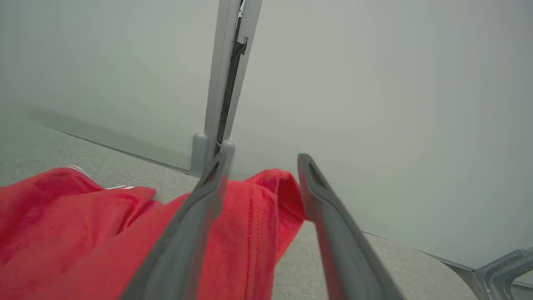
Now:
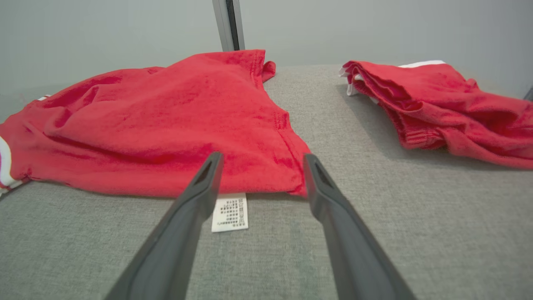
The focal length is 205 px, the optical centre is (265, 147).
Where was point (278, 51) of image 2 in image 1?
[268, 143]
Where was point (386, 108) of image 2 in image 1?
out of view
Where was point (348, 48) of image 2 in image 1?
[341, 170]
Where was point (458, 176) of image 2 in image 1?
out of view
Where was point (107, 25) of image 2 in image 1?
[70, 35]
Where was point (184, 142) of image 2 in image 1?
out of view
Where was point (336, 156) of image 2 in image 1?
out of view
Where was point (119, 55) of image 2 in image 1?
[75, 71]
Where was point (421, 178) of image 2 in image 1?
out of view
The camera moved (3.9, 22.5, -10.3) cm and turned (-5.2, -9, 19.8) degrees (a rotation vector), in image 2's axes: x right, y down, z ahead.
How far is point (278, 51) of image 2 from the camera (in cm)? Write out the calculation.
Same point in image 1: (268, 143)
Lens distortion: small
With the camera's turn undone = (268, 143) rotated by (5.2, 9, -19.8) degrees = (295, 118)
Shift in y = 118 - 51 = 67 px
Pixels from centre = 118 - 147 = -29 px
Depth = (focal length * move down - pixels from centre * move ahead) / shift = (205 * 22.5 - (-29) * (-10.3)) / 67 = (4612.5 - 298.7) / 67 = 4313.8 / 67 = 64.4 cm
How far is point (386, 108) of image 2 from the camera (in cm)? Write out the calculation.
Same point in image 1: out of view, so can't triangulate
Depth: about 19.4 cm
